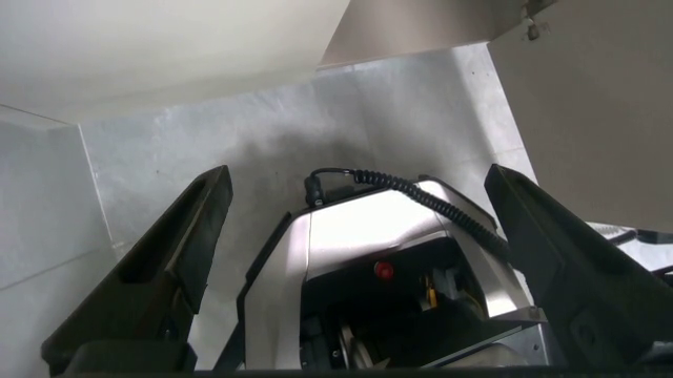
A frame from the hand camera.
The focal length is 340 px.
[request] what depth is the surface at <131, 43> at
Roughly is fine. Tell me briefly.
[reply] Close to 286 millimetres.
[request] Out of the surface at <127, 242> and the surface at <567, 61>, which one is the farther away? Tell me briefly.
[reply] The surface at <127, 242> is farther.
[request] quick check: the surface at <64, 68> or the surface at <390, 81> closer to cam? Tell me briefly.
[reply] I'd say the surface at <64, 68>.
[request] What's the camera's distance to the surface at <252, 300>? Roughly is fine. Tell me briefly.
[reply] It's 509 millimetres away.
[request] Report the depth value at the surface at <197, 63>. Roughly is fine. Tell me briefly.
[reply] Estimated at 368 millimetres.
